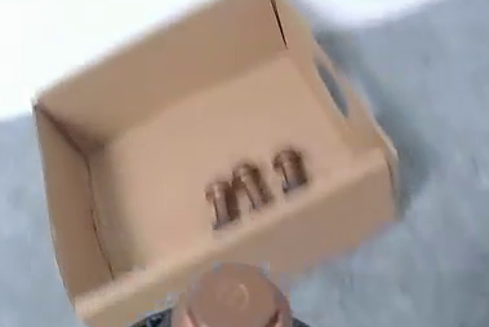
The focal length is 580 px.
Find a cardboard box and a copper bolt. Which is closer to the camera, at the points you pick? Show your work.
Cardboard box: pixel (232, 84), depth ≈ 45.6 cm
Copper bolt: pixel (247, 175), depth ≈ 38.8 cm
Depths: 38.8 < 45.6
Closer: copper bolt
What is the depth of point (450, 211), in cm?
35.1
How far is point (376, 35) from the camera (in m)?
0.44
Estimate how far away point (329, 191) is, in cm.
30.1
